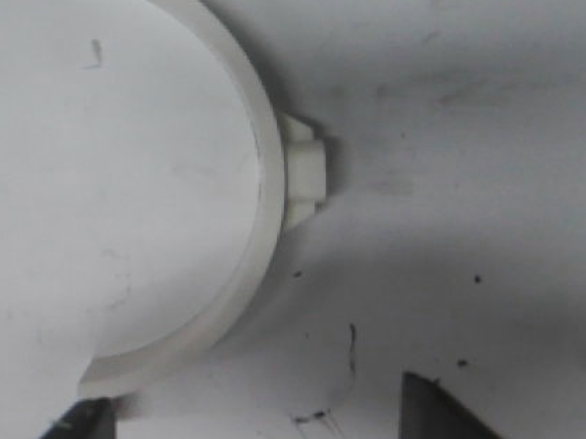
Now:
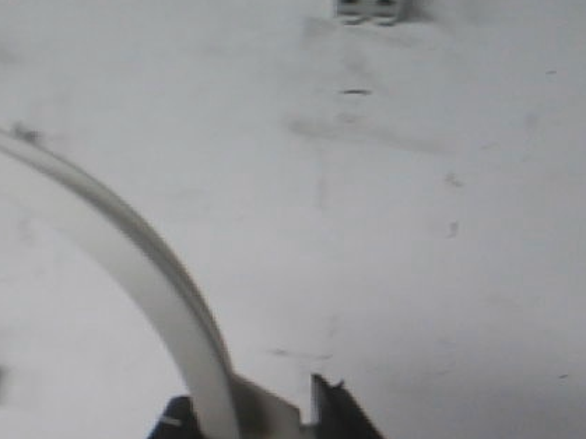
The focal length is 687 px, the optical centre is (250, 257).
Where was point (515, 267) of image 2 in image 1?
[207, 109]
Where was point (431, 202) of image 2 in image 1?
[46, 11]
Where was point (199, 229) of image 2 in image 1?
out of view
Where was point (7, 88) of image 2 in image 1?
out of view
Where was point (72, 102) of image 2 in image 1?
out of view
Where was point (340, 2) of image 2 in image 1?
out of view
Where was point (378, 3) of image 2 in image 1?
out of view
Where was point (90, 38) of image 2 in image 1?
out of view
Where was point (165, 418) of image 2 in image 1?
on the gripper
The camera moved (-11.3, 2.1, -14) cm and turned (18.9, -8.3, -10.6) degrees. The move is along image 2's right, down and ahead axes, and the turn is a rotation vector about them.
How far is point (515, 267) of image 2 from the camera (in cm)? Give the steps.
Match in image 1: (207, 109)
Lens distortion: small
Corrected for the turn = (207, 109) rotated by (-18.9, 8.3, 10.6) degrees = (314, 341)
Disparity in x = 314 − 515 = -201 px
Pixels from centre = 314 − 250 = 64 px
Depth = (focal length × move right − pixels from centre × move ahead) ÷ disparity = (687 × (-11.3) − 64 × (-14)) ÷ (-201) = (-7763.1 − (-896)) ÷ (-201) = -6867.1 ÷ (-201) = 34.2 cm
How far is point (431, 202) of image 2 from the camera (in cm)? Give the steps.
Match in image 1: (46, 11)
Lens distortion: small
Corrected for the turn = (46, 11) rotated by (-18.9, 8.3, 10.6) degrees = (184, 229)
Disparity in x = 184 − 431 = -247 px
Pixels from centre = 184 − 250 = -66 px
Depth = (focal length × move right − pixels from centre × move ahead) ÷ disparity = (687 × (-11.3) − (-66) × (-14)) ÷ (-247) = (-7763.1 − 924) ÷ (-247) = -8687.1 ÷ (-247) = 35.2 cm
